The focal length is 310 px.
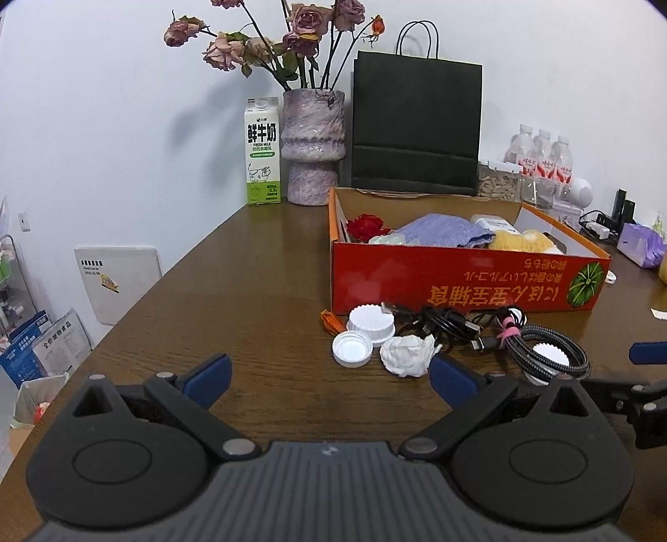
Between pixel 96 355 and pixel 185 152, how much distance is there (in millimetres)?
647

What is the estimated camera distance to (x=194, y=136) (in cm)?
67.8

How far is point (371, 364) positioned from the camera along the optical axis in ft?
0.741

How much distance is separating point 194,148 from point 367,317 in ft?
2.247

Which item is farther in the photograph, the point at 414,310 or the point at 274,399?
the point at 414,310

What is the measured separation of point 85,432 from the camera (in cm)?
4.9

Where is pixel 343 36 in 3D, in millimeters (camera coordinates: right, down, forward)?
(28, -535, 536)

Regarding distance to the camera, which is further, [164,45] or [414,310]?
[164,45]

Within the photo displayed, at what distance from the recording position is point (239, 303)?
0.988ft

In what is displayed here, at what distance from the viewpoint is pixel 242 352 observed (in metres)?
0.237

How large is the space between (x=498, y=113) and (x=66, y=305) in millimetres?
1699

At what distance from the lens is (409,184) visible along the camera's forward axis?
22.98 inches

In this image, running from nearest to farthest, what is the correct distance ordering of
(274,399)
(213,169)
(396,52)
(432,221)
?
1. (274,399)
2. (432,221)
3. (396,52)
4. (213,169)

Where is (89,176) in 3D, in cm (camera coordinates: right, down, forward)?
(-78.1, -32.9, 73.9)

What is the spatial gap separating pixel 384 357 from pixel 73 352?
4.549 ft

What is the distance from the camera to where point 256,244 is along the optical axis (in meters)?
0.439

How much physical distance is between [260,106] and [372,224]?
0.379m

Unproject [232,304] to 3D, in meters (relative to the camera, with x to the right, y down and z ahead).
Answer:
(-0.097, 0.025, 0.297)

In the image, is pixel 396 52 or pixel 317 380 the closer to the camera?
pixel 317 380

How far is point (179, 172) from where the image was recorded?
724 mm

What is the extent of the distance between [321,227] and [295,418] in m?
0.363

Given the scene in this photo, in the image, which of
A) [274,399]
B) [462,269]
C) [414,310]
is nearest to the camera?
[274,399]

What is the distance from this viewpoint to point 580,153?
0.582 metres
